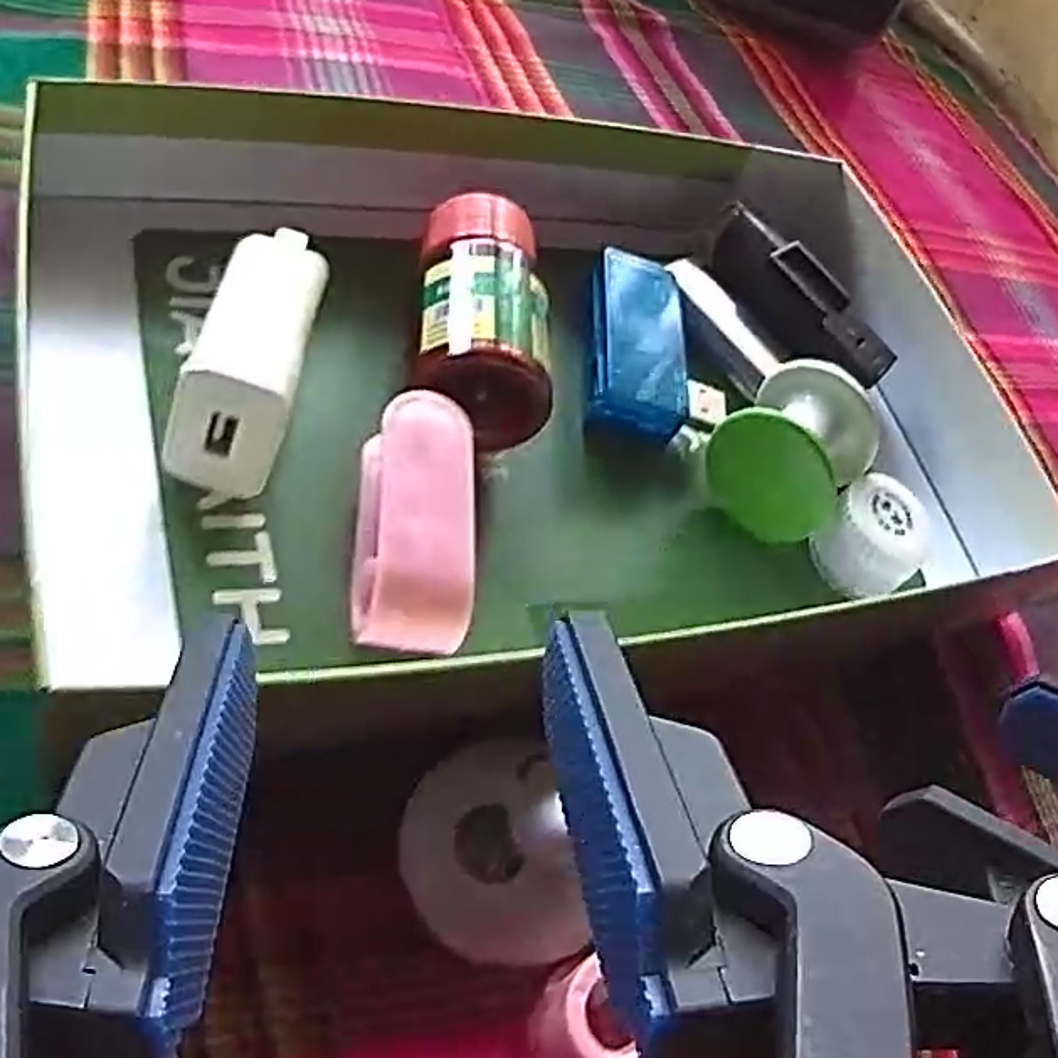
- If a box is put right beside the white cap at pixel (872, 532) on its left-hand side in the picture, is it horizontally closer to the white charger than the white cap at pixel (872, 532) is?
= yes
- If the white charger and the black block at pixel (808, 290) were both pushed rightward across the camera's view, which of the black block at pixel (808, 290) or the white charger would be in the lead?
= the black block
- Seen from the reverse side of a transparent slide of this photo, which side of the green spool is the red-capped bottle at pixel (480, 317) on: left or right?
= right
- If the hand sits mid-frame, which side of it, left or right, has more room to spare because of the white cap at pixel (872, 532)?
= left
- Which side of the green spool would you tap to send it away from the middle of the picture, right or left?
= left
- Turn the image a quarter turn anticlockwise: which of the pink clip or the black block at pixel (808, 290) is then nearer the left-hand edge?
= the black block
